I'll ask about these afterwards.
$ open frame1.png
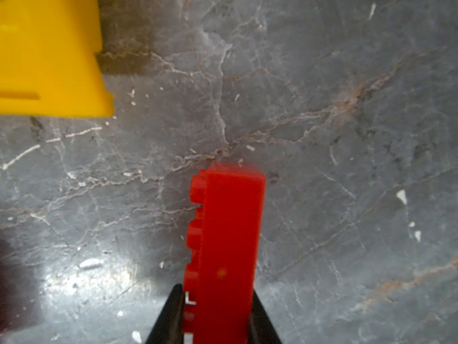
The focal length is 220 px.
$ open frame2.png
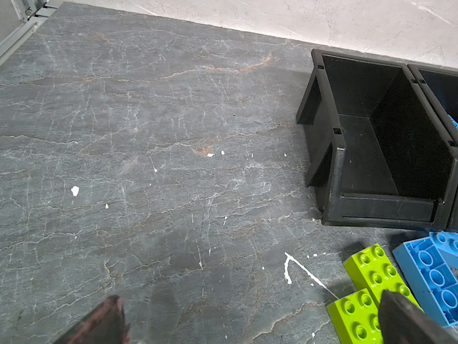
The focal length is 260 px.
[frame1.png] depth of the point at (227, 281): 7.2 cm.
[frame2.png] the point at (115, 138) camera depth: 29.8 cm.
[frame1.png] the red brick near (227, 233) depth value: 7.0 cm.
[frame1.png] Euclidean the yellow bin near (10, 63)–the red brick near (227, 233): 7.0 cm.
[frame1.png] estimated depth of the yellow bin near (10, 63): 4.6 cm.
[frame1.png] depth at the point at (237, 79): 9.5 cm.
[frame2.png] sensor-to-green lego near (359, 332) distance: 18.7 cm.
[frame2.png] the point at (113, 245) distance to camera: 23.3 cm.
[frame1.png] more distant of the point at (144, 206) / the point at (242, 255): The point at (144, 206).
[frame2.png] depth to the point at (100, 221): 24.4 cm.
